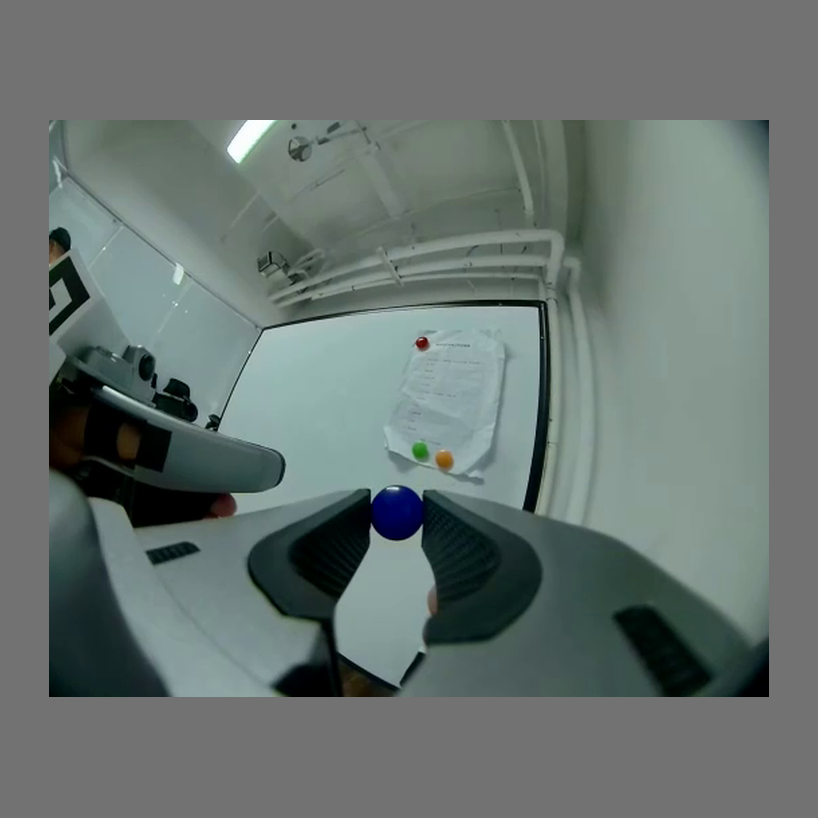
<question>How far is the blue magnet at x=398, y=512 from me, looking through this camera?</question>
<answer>0.1 meters</answer>
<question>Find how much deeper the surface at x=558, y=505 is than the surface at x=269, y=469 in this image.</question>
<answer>0.8 meters</answer>
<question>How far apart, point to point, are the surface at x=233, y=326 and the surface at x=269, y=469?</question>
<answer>3.1 meters</answer>
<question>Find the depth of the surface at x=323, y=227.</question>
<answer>1.9 meters</answer>
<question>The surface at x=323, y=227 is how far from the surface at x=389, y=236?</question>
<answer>0.9 meters</answer>
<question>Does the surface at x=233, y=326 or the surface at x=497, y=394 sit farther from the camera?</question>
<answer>the surface at x=233, y=326</answer>
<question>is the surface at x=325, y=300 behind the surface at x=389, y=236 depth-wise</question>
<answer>yes</answer>
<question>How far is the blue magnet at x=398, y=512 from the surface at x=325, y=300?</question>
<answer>3.0 meters</answer>
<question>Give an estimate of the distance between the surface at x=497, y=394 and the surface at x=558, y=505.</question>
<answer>1.0 meters</answer>
